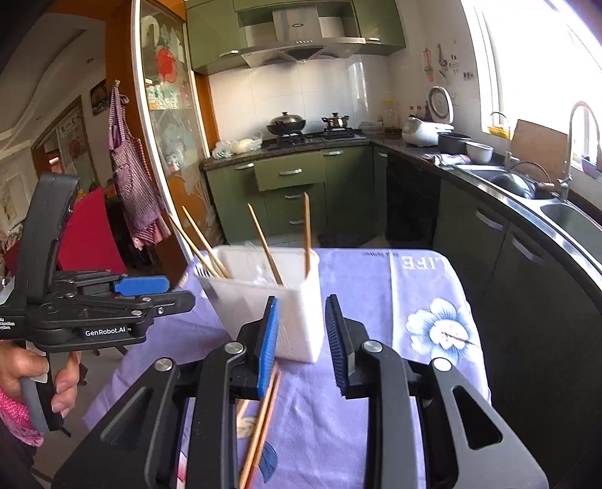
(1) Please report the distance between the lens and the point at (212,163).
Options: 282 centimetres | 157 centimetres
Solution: 157 centimetres
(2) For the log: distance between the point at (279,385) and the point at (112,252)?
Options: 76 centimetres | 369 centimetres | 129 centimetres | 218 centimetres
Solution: 129 centimetres
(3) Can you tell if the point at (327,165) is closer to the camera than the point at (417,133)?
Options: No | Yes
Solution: No
